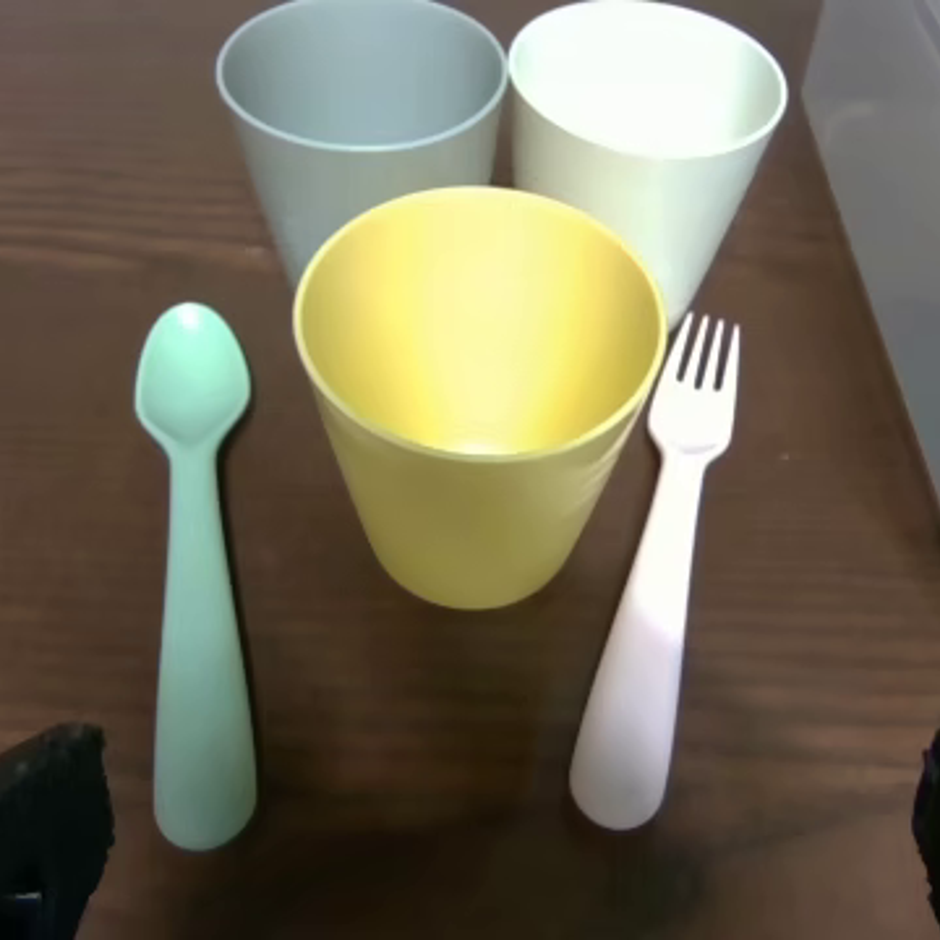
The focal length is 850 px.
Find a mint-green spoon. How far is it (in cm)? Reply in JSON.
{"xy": [191, 374], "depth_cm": 25.0}
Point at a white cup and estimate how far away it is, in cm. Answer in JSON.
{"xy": [648, 103], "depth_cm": 26.0}
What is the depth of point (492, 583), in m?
0.21
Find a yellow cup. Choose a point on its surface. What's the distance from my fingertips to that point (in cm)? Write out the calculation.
Where the fingertips would meet: at (492, 772), depth ≈ 9.5 cm
Yellow cup: at (476, 304), depth ≈ 20.8 cm
Forward = object depth − fingertip depth = 20.8 − 9.5 = 11.3 cm
Right of the fingertips ≈ -0.5 cm
Down from the fingertips ≈ -7.5 cm
Distance = √(forward² + right² + down²) = √(11.3² + (-0.5)² + (-7.5)²) = 13.6 cm
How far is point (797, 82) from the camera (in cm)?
38.3
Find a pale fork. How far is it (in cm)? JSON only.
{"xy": [627, 735], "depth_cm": 20.2}
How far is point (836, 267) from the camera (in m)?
0.31
